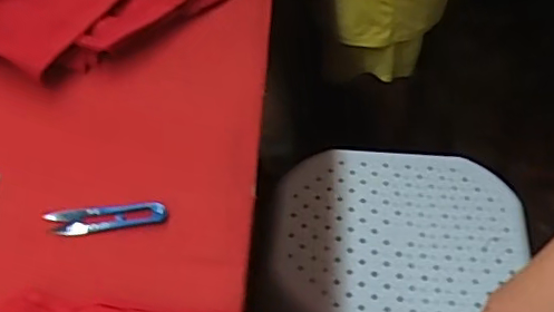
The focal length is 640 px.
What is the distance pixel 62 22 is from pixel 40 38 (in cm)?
3.3

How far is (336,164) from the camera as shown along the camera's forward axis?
2.847ft

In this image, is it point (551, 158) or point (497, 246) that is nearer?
point (497, 246)

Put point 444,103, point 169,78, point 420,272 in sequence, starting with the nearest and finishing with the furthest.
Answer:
point 169,78, point 420,272, point 444,103

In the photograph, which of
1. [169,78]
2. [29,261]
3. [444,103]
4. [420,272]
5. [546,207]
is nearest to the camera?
[29,261]

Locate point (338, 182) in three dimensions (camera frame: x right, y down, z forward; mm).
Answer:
(82, 35, 852)

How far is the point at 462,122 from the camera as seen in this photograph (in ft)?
5.76

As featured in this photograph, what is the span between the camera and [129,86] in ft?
2.18

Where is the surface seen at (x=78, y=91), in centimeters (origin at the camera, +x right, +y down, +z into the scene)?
(-20.5, -6.6, 65.7)

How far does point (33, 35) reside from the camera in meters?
0.67

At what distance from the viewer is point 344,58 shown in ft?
3.36

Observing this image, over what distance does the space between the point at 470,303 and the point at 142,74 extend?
0.46 m

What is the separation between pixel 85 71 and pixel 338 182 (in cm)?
36.0

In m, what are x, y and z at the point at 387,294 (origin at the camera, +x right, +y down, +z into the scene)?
(0.131, 0.165, 0.755)

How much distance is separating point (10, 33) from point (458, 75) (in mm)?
1308

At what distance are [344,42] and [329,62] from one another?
43mm

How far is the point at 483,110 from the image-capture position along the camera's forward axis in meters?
1.75

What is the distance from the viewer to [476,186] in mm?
845

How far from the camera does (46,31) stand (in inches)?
26.67

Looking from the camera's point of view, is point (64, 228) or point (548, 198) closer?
point (64, 228)

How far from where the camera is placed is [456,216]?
2.694ft

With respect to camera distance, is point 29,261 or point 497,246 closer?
point 29,261

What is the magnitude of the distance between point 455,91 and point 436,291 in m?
1.08
